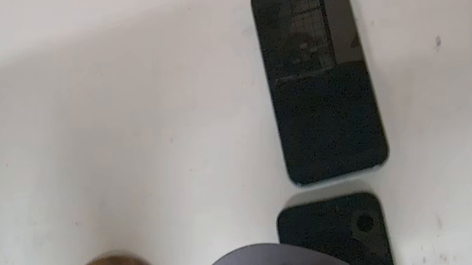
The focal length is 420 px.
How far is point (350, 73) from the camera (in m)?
0.290
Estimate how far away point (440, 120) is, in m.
0.279
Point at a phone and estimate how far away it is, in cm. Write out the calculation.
Position in the image: (310, 44)
Edge pixels: (269, 86), (364, 61)
Size in pixels = √((364 - 269)² + (86 - 61)²) = 98 px
Real size ≈ 6.9 cm
Distance from the camera = focal length · real size / size in pixels = 420 · 6.9 / 98 = 29.6 cm
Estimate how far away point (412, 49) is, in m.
0.292
